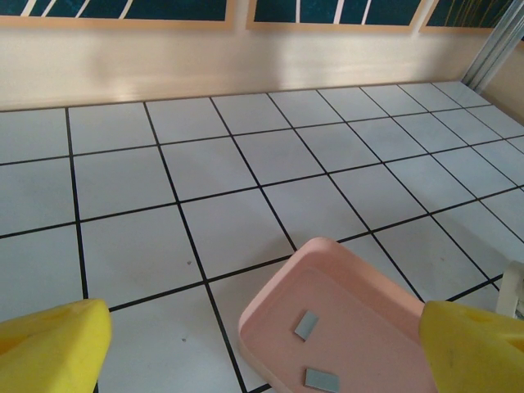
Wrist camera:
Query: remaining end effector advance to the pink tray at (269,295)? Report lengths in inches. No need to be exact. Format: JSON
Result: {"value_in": 6}
